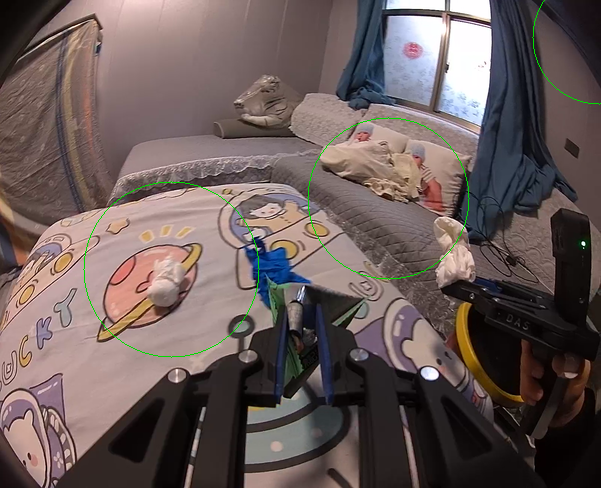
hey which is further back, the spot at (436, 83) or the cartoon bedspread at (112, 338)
The spot at (436, 83)

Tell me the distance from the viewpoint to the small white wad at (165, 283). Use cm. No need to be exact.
24 cm

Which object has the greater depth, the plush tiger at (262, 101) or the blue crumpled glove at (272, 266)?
The plush tiger

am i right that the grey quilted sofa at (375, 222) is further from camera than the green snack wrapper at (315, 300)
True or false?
True

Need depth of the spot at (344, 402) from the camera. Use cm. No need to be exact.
6 cm

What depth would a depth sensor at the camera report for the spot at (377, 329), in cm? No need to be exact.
26 cm

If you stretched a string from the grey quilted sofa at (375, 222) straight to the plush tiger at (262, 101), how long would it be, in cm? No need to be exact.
164 cm

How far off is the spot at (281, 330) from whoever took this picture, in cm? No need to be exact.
10 cm

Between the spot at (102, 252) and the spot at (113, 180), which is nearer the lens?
The spot at (102, 252)

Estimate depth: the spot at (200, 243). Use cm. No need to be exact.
35 cm

